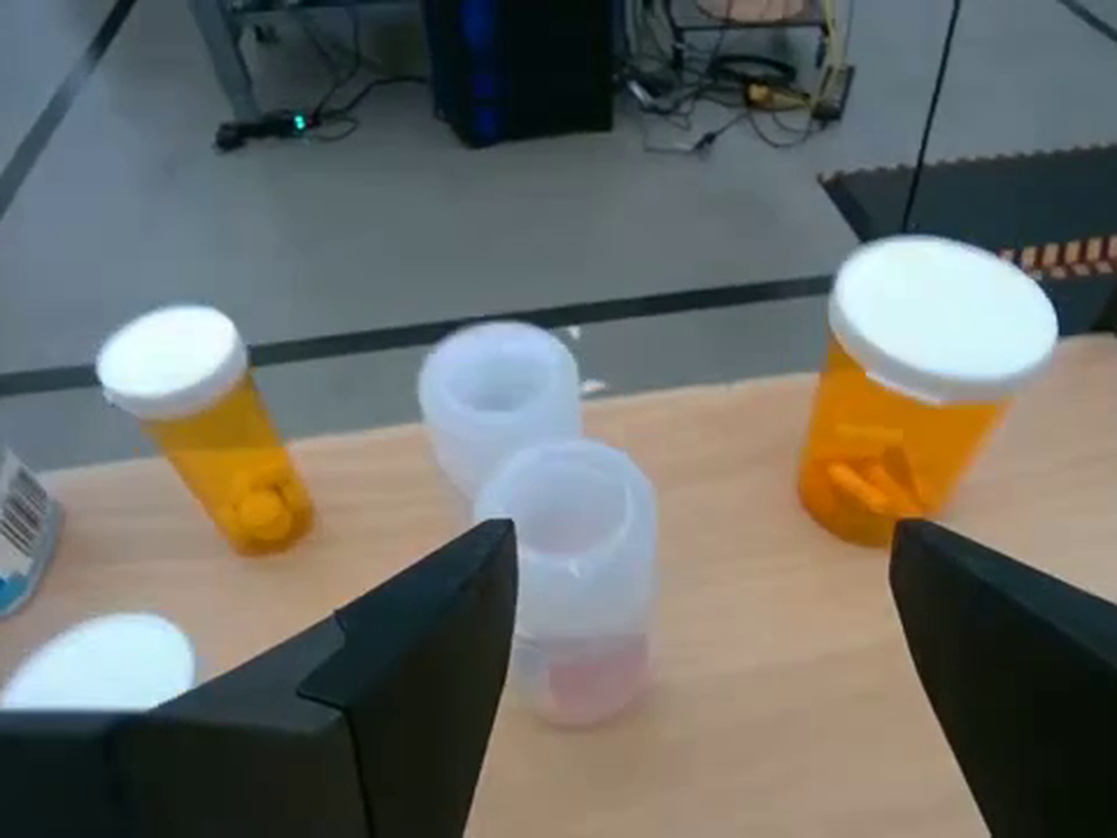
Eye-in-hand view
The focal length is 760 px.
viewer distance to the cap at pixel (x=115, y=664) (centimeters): 10.6
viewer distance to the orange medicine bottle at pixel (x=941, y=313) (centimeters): 15.0
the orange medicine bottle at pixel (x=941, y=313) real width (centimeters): 3.9
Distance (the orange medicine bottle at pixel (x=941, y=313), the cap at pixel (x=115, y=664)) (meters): 0.153
